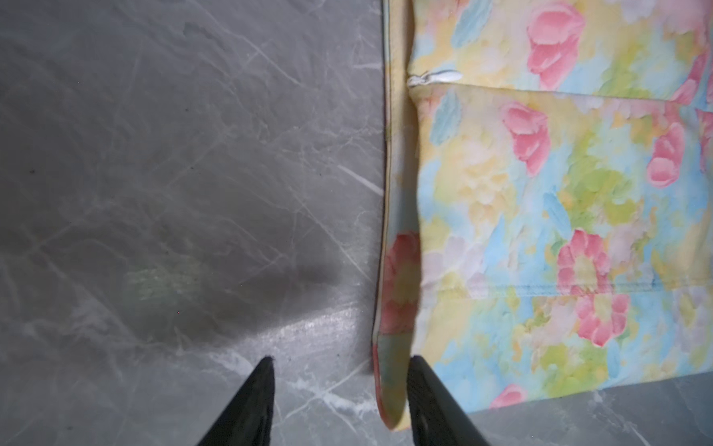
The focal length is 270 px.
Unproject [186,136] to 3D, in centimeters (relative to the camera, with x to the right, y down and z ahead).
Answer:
(-6.6, -3.1, 10.1)

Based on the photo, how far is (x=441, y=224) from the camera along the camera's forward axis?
0.396ft

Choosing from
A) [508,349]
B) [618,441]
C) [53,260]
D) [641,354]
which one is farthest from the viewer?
[618,441]

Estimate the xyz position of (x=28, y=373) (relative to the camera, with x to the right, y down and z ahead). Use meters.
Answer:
(-0.122, 0.052, 0.094)

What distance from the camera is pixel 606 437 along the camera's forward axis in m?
0.225

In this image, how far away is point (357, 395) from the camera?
14.3 cm

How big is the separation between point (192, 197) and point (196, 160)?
14mm

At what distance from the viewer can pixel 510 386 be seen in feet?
0.476

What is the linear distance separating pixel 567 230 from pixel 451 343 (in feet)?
0.288

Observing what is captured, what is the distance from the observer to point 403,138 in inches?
5.05

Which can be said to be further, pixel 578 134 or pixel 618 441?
pixel 618 441

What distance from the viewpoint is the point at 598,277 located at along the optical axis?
16.1 cm

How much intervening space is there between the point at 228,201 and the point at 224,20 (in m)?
0.065

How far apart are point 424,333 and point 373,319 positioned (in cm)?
2.8

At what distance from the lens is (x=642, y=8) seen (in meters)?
0.147

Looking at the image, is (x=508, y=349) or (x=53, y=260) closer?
(x=53, y=260)

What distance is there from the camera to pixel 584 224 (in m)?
0.155

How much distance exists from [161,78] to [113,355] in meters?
0.102

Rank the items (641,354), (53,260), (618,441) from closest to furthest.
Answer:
(53,260) < (641,354) < (618,441)

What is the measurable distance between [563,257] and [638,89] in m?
0.095

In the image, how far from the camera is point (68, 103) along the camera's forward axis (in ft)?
0.286

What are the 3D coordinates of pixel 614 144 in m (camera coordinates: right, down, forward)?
(0.140, -0.040, 0.153)
